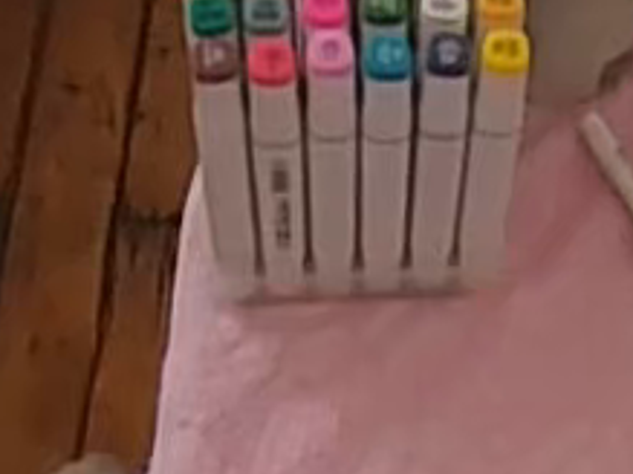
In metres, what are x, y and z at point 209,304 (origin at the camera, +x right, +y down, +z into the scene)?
(-0.040, 0.025, 0.649)

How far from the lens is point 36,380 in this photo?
1217mm

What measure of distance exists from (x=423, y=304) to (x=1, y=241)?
0.677 metres

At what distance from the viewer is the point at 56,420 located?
1205 mm

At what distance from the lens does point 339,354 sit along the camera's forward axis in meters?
0.633

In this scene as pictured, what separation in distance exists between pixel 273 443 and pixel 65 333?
0.638m

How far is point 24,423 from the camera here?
3.949 ft

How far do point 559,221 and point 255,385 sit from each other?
131 millimetres

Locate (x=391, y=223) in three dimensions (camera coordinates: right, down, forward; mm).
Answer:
(27, -5, 617)

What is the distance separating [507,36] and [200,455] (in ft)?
0.661

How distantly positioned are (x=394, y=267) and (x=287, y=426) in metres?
0.070

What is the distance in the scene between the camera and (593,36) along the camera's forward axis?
2.047 ft

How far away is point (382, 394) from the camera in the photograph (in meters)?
0.623

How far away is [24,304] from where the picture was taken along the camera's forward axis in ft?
4.084

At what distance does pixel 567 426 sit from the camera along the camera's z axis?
2.001 ft

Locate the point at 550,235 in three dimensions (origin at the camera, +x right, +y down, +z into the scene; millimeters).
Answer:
(89, -1, 647)

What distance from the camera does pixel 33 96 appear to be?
1.309 metres

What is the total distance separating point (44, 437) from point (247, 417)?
60.6 cm
